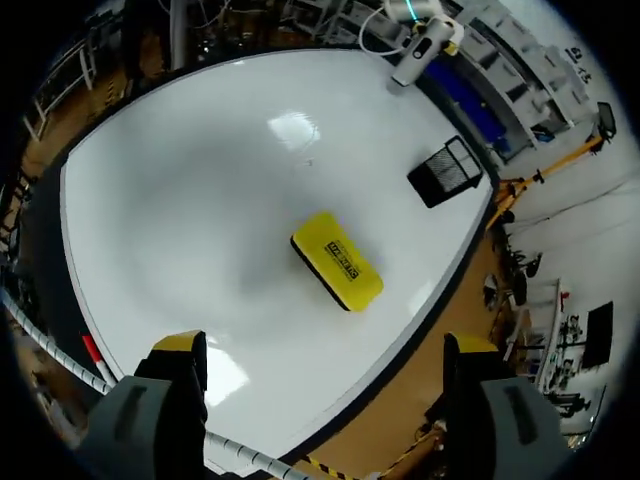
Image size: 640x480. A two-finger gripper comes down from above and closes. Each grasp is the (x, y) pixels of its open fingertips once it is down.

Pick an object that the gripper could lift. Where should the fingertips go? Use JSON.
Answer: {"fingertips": [[303, 282], [356, 243]]}

